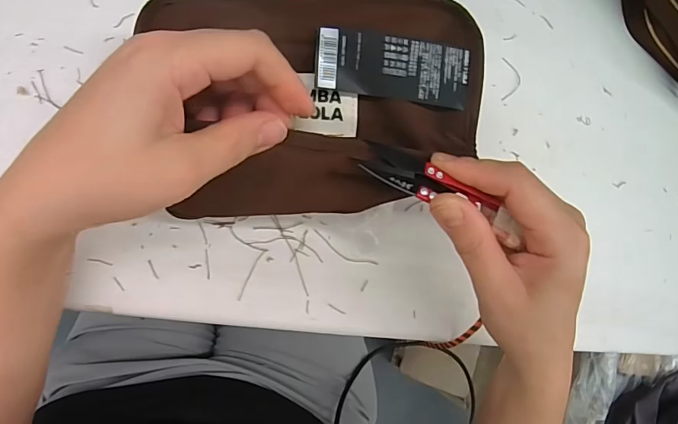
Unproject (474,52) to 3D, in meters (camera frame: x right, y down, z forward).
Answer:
(0.076, -0.088, 0.239)

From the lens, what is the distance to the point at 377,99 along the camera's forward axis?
0.828 ft

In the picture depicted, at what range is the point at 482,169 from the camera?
224mm

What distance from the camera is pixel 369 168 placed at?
231 millimetres

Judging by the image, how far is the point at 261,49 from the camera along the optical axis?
0.609 ft

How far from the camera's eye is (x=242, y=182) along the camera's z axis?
0.782ft

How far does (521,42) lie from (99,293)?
0.405 m

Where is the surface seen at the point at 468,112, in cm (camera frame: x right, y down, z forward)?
(7.2, -5.7, 25.0)

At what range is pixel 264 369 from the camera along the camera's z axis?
441 mm

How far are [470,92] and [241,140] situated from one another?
0.129m

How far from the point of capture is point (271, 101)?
8.55 inches

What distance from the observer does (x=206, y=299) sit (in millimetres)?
282

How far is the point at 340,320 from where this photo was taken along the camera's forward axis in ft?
1.011

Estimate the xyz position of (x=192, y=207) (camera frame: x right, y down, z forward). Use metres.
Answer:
(-0.080, -0.003, 0.249)

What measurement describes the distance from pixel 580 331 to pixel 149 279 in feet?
1.174

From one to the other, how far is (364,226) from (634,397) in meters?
0.625

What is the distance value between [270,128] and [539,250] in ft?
0.456
